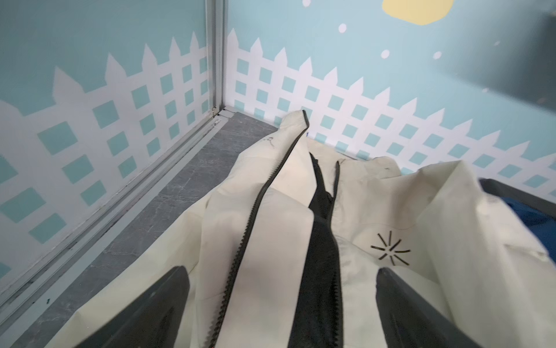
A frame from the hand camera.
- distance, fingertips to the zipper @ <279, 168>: 20cm
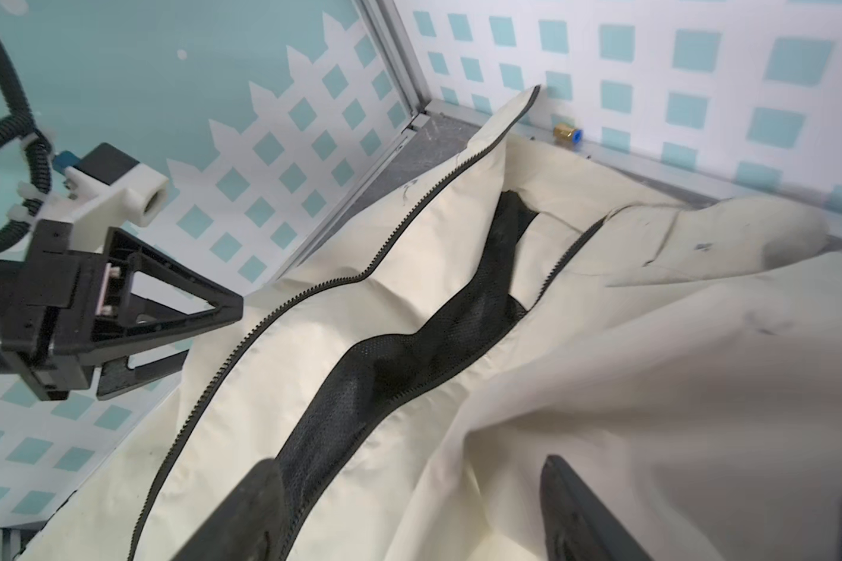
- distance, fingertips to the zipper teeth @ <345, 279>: 26cm
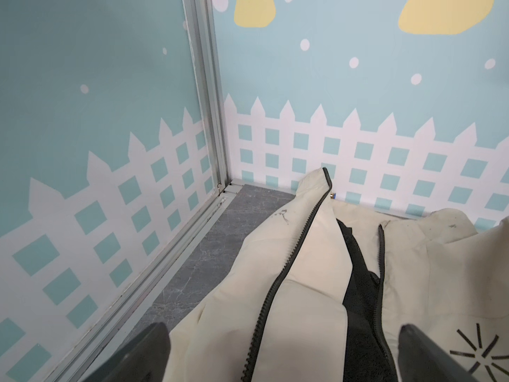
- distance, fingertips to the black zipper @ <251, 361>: 8cm
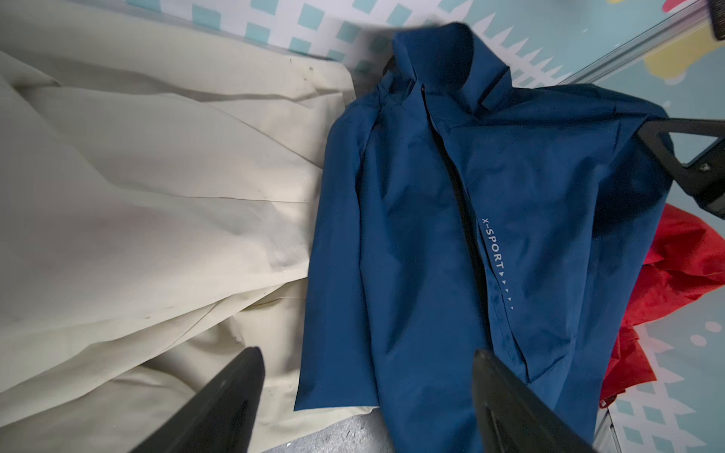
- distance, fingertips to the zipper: 20cm
